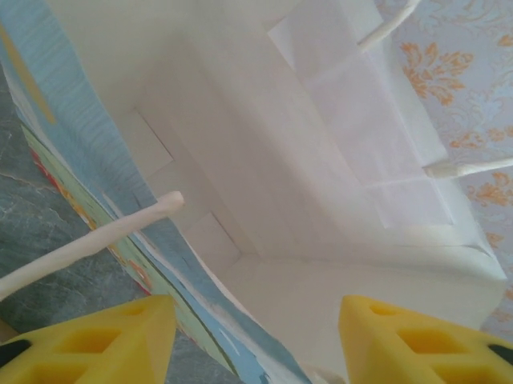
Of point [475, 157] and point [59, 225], point [475, 157] is higher.
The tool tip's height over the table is 257 mm.
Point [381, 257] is 200 mm above the table.
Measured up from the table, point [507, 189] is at 220 mm.
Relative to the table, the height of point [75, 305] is 0 mm.
